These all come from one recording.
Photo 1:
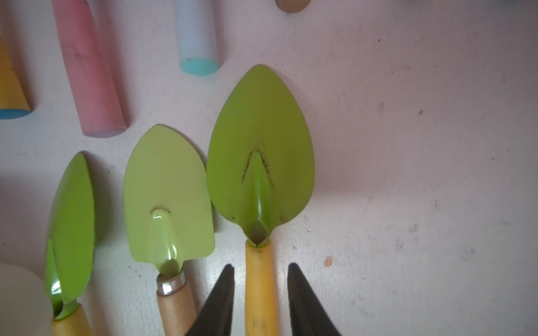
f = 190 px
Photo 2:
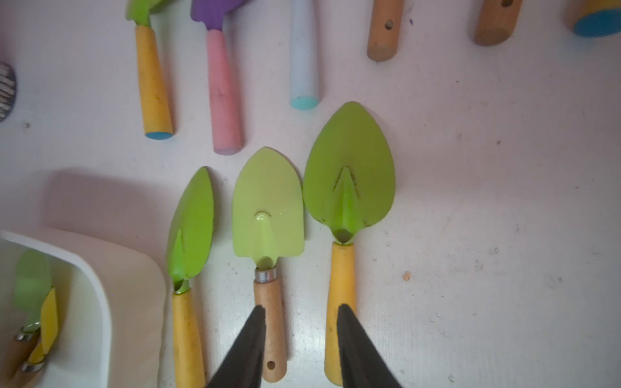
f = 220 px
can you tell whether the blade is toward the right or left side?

left

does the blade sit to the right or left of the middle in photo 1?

left

